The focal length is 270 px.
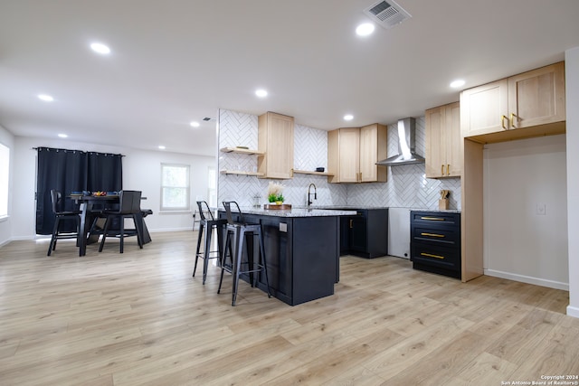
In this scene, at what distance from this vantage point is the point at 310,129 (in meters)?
5.56

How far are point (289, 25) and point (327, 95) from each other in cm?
163

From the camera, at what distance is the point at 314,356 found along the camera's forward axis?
6.03 feet

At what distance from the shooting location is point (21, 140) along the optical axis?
662 centimetres

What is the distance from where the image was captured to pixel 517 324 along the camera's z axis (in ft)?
7.64

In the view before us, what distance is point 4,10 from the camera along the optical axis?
2135 mm

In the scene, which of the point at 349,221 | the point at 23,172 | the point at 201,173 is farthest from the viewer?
the point at 201,173

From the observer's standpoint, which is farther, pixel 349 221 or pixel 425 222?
pixel 349 221

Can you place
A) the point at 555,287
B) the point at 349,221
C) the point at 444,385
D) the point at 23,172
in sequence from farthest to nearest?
the point at 23,172, the point at 349,221, the point at 555,287, the point at 444,385

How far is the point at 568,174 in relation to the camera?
2.57 m

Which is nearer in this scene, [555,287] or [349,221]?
[555,287]

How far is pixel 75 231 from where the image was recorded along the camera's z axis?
659 centimetres

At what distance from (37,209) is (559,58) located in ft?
31.7

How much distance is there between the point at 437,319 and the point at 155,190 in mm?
8183

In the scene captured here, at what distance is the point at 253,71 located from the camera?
3.15m

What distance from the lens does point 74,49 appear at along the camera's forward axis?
2.70 meters

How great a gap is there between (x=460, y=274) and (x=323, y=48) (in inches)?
129

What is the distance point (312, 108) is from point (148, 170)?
6.10 m

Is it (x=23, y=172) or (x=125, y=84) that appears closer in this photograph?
(x=125, y=84)

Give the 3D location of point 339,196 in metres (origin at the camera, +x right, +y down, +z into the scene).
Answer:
(1.10, 0.08, 6.00)

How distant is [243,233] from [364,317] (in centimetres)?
139

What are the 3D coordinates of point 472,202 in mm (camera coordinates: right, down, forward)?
(2460, 134, 3674)

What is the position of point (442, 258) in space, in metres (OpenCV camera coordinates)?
(2.12, 0.90, 3.78)
